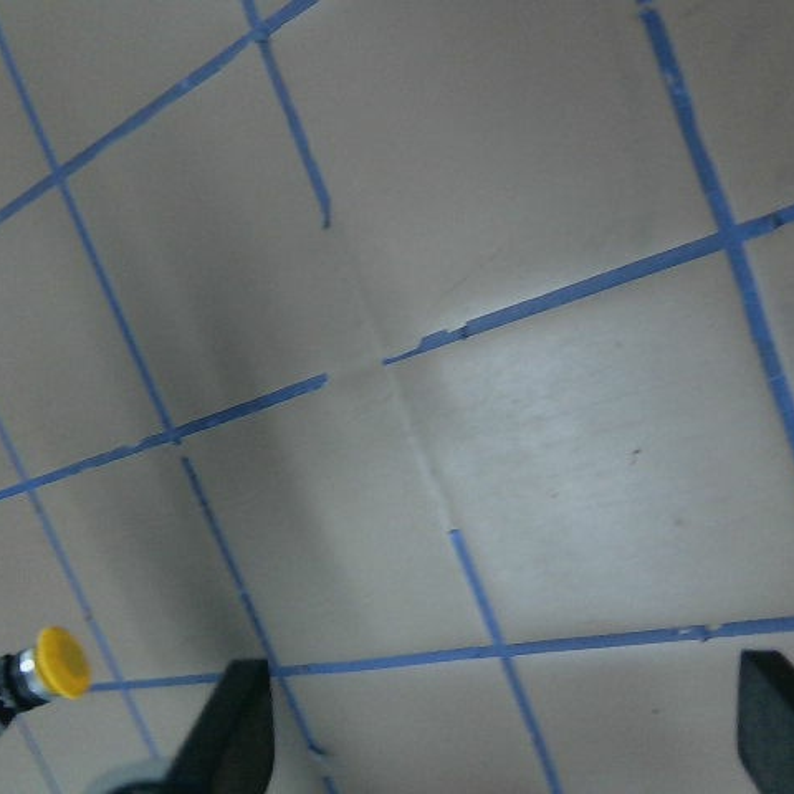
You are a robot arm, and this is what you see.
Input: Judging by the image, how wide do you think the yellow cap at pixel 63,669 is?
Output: approx. 36 mm
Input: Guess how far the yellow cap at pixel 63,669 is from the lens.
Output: approx. 536 mm
